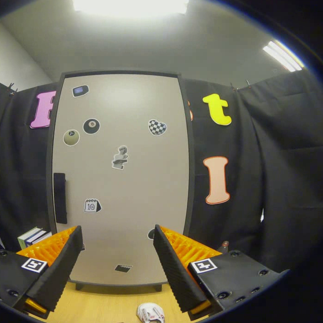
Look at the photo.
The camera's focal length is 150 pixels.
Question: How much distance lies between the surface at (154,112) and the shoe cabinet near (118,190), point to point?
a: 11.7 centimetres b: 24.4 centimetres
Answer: b

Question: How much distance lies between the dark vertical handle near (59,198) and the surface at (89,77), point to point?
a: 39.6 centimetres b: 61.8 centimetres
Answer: a

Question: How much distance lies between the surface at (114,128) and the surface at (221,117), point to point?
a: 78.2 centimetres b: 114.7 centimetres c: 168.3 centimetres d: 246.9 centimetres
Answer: a

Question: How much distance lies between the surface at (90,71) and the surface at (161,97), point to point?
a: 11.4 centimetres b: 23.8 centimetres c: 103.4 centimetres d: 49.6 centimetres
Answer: b

